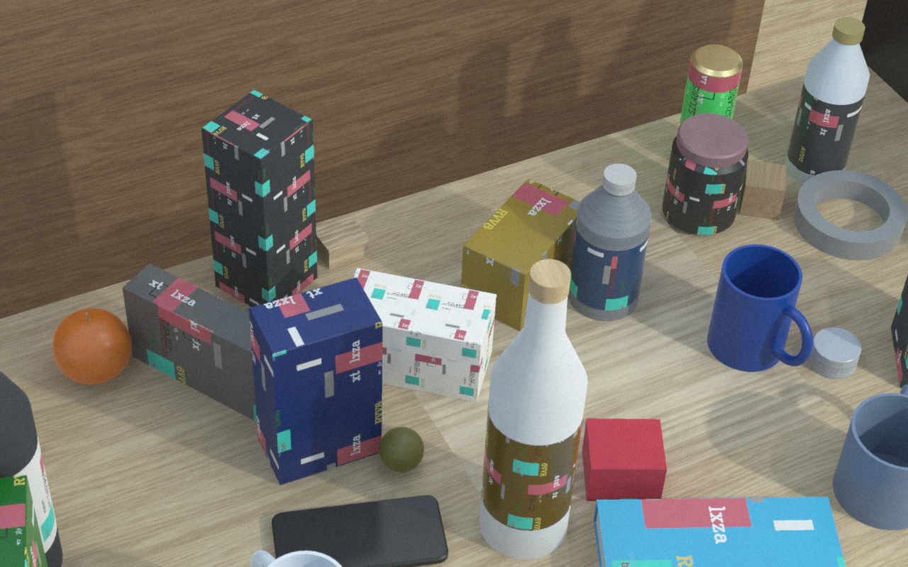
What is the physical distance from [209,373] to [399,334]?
0.571ft

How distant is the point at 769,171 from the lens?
171.1 centimetres

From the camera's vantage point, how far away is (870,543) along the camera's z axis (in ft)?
4.69

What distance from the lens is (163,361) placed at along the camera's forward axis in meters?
1.52

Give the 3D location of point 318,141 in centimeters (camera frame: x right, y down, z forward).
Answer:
(-15.6, -16.3, 190.6)

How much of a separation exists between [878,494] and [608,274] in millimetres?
322

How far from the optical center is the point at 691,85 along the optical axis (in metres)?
1.70

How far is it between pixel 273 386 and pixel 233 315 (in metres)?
0.13

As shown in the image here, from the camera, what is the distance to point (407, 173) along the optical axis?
6.587 feet

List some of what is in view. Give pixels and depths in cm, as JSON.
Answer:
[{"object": "box", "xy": [432, 334], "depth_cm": 147.7}, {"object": "cube", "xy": [763, 190], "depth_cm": 169.5}]

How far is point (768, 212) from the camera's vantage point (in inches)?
67.47

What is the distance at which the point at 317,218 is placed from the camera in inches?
78.27

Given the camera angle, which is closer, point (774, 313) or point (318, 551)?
point (318, 551)

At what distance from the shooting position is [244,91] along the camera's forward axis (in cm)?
180.7

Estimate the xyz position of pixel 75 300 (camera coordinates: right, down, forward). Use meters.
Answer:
(-0.364, 0.016, 1.601)

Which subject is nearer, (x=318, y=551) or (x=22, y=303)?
(x=318, y=551)

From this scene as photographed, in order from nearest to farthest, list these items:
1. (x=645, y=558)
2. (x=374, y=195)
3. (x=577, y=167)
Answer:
(x=645, y=558), (x=577, y=167), (x=374, y=195)

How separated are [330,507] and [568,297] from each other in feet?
1.13
